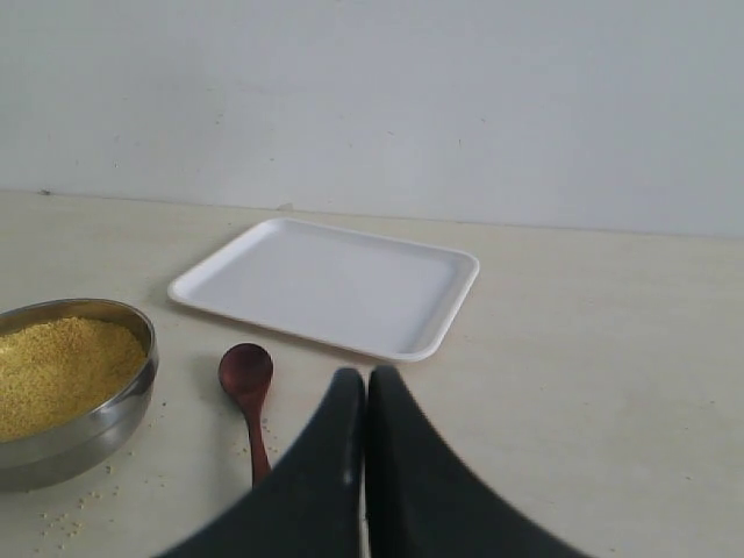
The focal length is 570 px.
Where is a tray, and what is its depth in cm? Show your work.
Pixel: (373, 295)
Edge pixels: (200, 263), (456, 312)
Size in pixels = √((456 − 200)² + (312 − 263)²) = 261 px
Physical size ≈ 25.7 cm
Distance from the camera = focal length × physical size ÷ size in pixels = 570 × 25.7 ÷ 261 = 56.1 cm
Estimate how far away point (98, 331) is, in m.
0.408
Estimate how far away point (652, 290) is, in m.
0.545
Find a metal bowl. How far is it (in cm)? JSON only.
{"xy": [52, 456], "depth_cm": 31.1}
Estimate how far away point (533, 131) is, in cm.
61.4
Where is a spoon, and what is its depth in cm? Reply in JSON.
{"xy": [247, 366], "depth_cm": 43.0}
